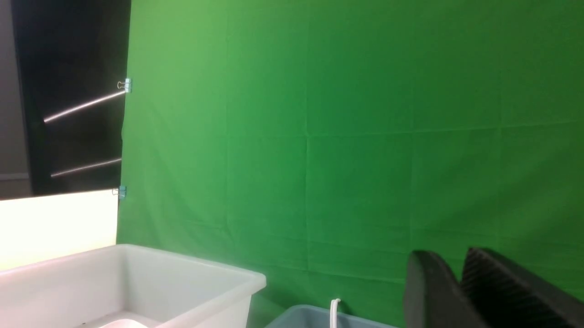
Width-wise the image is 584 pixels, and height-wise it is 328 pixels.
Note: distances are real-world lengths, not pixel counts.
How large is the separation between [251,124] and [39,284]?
498mm

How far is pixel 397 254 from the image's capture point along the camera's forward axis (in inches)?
27.94

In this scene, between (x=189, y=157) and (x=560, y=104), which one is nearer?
(x=560, y=104)

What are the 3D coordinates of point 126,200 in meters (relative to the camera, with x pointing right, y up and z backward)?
(-0.417, -0.070, -0.995)

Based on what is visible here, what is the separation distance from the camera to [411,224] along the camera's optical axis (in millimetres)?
697

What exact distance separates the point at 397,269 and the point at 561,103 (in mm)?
357

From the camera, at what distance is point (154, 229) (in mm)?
955

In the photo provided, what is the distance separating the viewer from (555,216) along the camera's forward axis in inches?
23.87

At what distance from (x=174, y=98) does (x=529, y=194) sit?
718 millimetres

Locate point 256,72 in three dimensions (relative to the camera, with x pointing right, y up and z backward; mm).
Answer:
(-89, 198, -826)

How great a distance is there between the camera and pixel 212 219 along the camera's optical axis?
881 mm

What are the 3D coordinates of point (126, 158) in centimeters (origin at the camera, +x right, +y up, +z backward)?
(-41.6, 3.1, -99.4)

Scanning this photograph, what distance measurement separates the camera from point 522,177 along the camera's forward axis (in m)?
0.624

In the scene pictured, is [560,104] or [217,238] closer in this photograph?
[560,104]

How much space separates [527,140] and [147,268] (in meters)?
0.770

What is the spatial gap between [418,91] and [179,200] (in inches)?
21.85

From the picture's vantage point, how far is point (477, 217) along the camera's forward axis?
0.652 meters

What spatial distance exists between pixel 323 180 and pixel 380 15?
0.305 meters

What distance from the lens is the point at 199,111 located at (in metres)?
0.892

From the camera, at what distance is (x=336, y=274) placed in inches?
29.92

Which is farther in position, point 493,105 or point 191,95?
point 191,95
